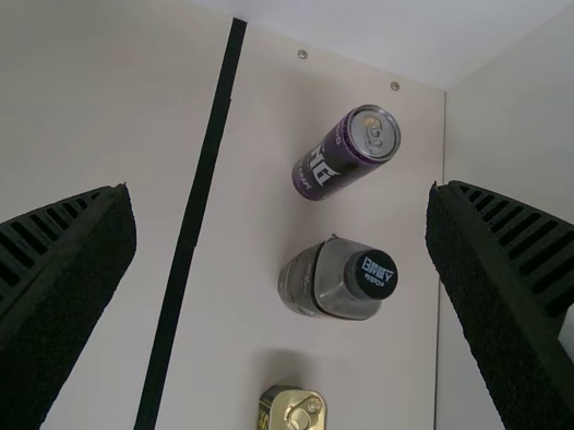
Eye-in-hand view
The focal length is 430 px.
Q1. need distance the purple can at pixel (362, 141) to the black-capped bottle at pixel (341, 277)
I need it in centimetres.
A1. 12 centimetres

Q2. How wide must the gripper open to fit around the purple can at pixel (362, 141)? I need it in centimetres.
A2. 5 centimetres

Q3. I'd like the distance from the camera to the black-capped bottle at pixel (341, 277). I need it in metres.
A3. 0.34 metres

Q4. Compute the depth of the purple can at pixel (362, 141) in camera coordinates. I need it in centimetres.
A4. 38 centimetres

